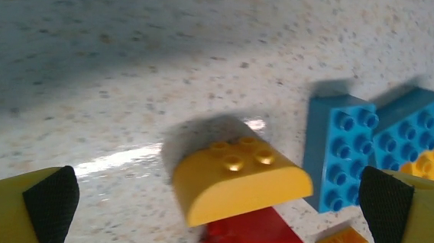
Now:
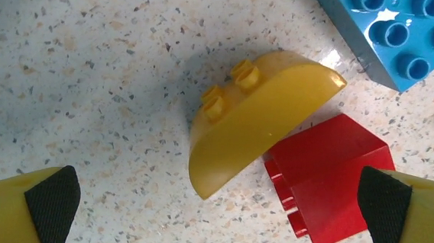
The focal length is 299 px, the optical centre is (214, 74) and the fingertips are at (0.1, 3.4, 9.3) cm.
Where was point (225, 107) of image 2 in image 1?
[241, 168]
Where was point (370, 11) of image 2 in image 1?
[338, 157]
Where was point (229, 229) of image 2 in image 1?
out of view
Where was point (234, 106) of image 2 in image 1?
[251, 172]
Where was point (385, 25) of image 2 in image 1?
[338, 169]
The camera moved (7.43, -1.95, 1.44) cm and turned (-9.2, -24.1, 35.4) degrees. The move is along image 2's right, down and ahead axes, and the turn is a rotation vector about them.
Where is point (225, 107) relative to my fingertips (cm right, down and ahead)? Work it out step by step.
Same point in image 1: (241, 168)
Lens distortion: small
Without the rotation = (241, 168) rotated by (9.2, 24.1, -35.4) degrees = (415, 52)
Parallax in x = 415 − 225 = 190 px
Pixels from centre = 415 − 214 = 201 px
Depth = (focal length × move right − pixels from centre × move ahead) / parallax = (299 × 7.43 − 201 × 1.44) / 190 = (2221.57 − 289.44) / 190 = 1932.13 / 190 = 10.2 cm
Right of the camera = (x − centre x) × depth / focal length = (225 − 214) × 10.2 / 299 = 0.4 cm
Down from the camera = (y − centre y) × depth / focal length = (107 − 74) × 10.2 / 299 = 1.1 cm
From the fingertips = (right, down, depth) − fingertips = (0.4, 1.1, 10.2) − (0.1, 3.4, 9.3) = (0.3, -2.3, 0.9) cm
Would closing now pinch that exact spot? no
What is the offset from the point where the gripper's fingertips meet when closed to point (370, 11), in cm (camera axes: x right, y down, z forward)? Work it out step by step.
Same point in image 1: (338, 157)
Lens distortion: small
Without the rotation = (338, 157) rotated by (9.2, 24.1, -35.4) degrees = (542, -34)
Parallax in x = 542 − 370 = 172 px
Pixels from centre = 542 − 214 = 328 px
Depth = (focal length × move right − pixels from centre × move ahead) / parallax = (299 × 7.43 − 328 × 1.44) / 172 = (2221.57 − 472.32) / 172 = 1749.25 / 172 = 10.2 cm
Right of the camera = (x − centre x) × depth / focal length = (370 − 214) × 10.2 / 299 = 5.3 cm
Down from the camera = (y − centre y) × depth / focal length = (11 − 74) × 10.2 / 299 = -2.1 cm
From the fingertips = (right, down, depth) − fingertips = (5.3, -2.1, 10.2) − (0.1, 3.4, 9.3) = (5.2, -5.5, 0.9) cm
Would closing now pinch that exact spot? no
